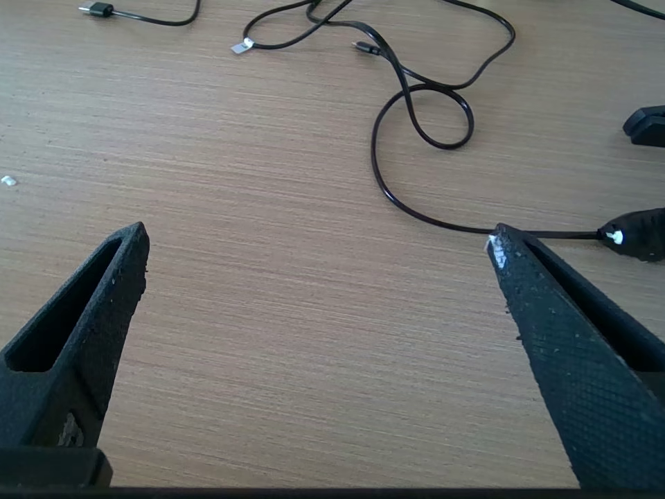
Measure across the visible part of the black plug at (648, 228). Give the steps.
Real size ≈ 3.0 cm
Edges: (645, 210), (653, 260)
Size in pixels = √((653 - 645)² + (260 - 210)²) = 51 px
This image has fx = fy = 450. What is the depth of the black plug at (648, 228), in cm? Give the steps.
Depth = focal length · real size / size in pixels = 450 · 3.0 / 51 = 26.5 cm
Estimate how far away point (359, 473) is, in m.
0.225
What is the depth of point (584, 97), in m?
0.324
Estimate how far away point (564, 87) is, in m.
0.328
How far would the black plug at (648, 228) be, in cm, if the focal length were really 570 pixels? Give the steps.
Depth = focal length · real size / size in pixels = 570 · 3.0 / 51 = 33.5 cm
